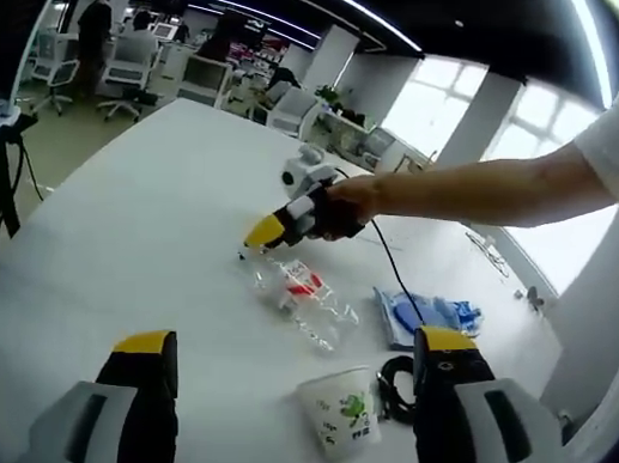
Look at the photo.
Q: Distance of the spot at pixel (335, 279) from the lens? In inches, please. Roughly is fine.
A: 16 inches.
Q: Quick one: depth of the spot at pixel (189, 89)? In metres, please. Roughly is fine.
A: 1.82 metres.
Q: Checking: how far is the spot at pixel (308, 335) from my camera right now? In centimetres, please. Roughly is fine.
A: 29 centimetres.
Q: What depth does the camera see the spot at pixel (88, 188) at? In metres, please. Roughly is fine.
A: 0.27 metres.
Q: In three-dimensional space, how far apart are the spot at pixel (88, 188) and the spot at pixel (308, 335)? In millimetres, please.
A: 385 millimetres.
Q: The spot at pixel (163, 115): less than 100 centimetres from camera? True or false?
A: True.
